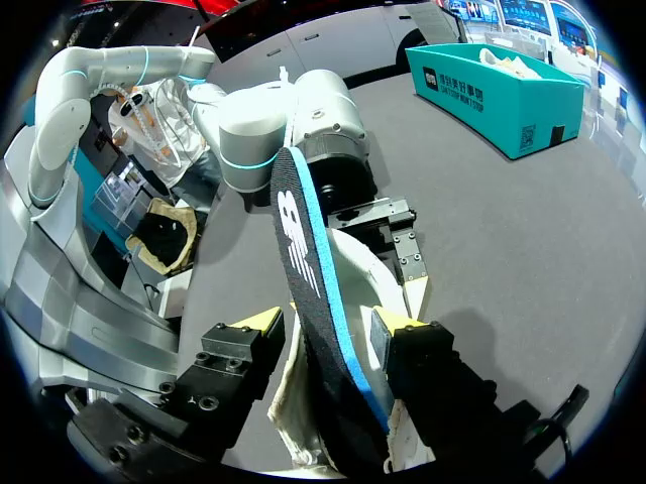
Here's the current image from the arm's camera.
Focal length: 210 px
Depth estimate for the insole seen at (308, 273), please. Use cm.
I'd say 9.5 cm.
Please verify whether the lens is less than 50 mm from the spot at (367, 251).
no
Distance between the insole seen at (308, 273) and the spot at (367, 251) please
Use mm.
The distance is about 46 mm.
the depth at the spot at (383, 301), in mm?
Looks like 128 mm.
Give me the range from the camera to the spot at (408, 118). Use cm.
About 40.0 cm from the camera.
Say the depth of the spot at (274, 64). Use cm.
Around 172.5 cm.
